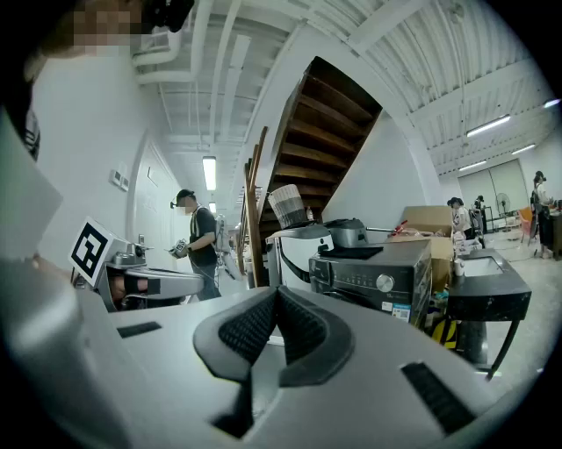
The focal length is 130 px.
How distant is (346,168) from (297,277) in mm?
1778

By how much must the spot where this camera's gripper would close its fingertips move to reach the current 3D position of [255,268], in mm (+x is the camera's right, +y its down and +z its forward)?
(-383, 666, 1845)

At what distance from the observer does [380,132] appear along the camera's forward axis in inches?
53.80

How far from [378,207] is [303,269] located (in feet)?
4.574

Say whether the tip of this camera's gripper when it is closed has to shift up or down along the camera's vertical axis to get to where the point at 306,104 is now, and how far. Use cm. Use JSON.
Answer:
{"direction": "up", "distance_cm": 120.0}

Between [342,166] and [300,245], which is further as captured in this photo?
[342,166]

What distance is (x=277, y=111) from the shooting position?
121.6 centimetres

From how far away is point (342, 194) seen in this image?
202.8 cm

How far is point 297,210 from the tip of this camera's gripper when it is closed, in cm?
128.6

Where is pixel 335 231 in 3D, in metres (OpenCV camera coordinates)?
(0.677, 0.114, 1.602)

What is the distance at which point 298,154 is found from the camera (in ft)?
4.762

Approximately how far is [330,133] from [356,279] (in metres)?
1.701

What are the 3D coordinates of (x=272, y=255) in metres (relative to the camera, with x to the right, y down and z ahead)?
(-0.095, 0.364, 1.407)

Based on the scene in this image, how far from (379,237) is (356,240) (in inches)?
14.62

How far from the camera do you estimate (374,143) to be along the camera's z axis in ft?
4.835

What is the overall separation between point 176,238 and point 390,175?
3.175 m

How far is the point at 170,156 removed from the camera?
57.79 inches

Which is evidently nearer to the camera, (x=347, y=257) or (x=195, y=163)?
(x=347, y=257)

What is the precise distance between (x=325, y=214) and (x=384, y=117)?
182.2 centimetres

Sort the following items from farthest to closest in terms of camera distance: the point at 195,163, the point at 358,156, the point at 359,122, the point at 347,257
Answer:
the point at 195,163 → the point at 358,156 → the point at 359,122 → the point at 347,257

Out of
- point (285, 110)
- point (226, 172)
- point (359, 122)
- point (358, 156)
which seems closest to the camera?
point (285, 110)

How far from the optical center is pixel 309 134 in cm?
130.7

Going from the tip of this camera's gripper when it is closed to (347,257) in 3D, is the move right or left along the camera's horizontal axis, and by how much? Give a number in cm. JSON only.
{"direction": "right", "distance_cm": 35.9}

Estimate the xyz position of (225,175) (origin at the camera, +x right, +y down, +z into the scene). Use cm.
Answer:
(-124.5, -102.9, 272.4)

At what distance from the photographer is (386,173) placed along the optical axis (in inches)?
56.50

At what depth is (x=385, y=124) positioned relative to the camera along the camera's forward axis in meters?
1.288

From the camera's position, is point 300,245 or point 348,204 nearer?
point 300,245
